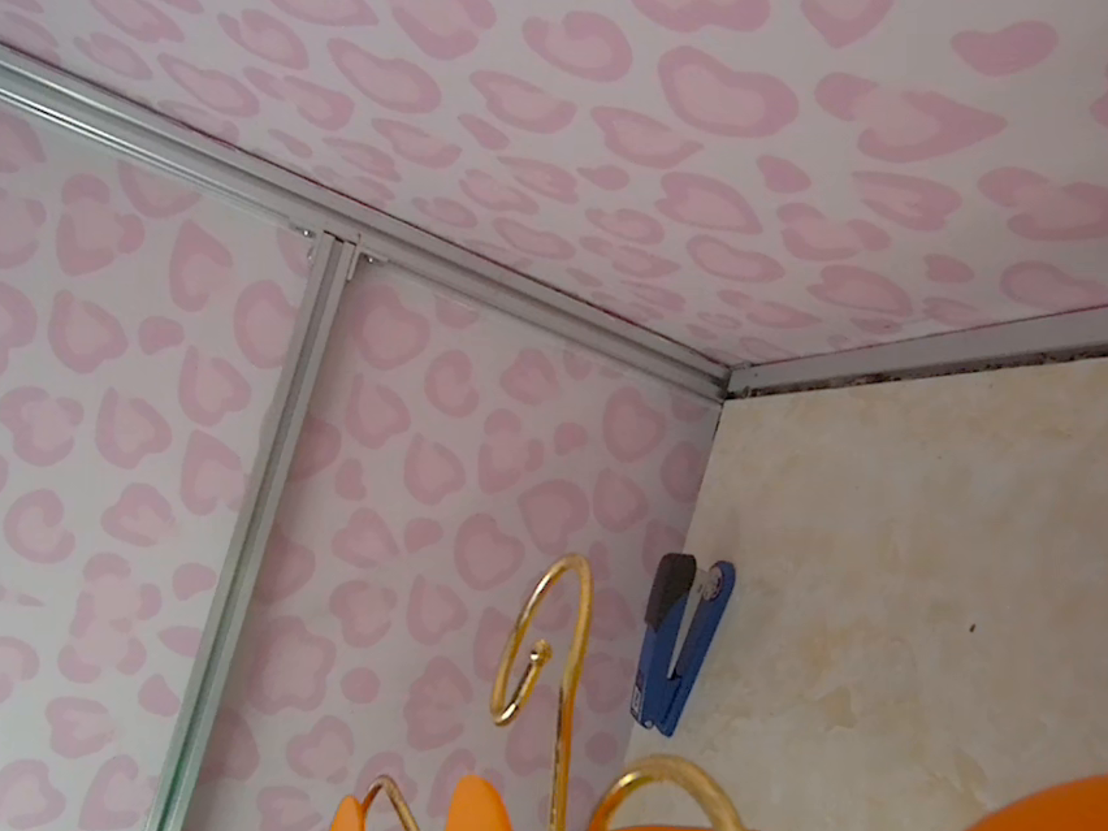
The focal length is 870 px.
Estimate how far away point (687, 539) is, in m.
0.841
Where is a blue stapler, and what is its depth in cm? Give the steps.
Pixel: (666, 666)
Edge pixels: (638, 722), (698, 573)
Apparent size = sqrt((698 - 638)**2 + (722 - 573)**2) = 161 px
Actual size ~ 13.2 cm
Distance from the camera = focal length * actual size / apparent size = 870 * 13.2 / 161 = 71.3 cm
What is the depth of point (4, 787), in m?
0.754
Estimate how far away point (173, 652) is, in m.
0.787
